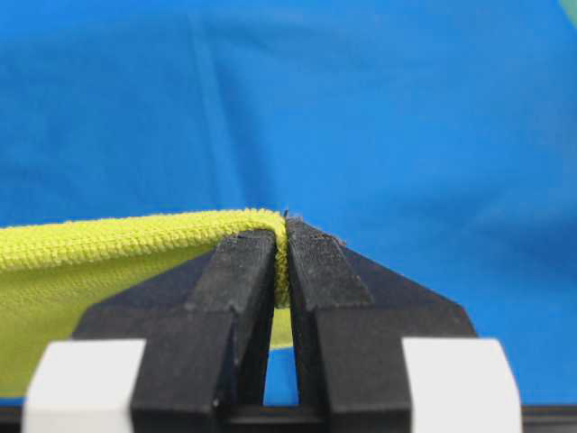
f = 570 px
Q1. How far is the surface at (332, 207) from me, looking through this camera? Use cm.
A1. ~34.9 cm

Q2. Say whether the surface at (529, 274) is located less than 70 cm from the camera that shot this. Answer yes or no.
A2. Yes

Q3. How long would a straight line from the surface at (258, 263) to the surface at (332, 207) be? Use cm.
A3. ~23.9 cm

Q4. Please report the distance between the lens and the surface at (550, 310). Use cm.
A4. ~32.1 cm

Q5. farther from camera: the surface at (258, 263) than the surface at (364, 115)? Answer yes or no.
A5. No

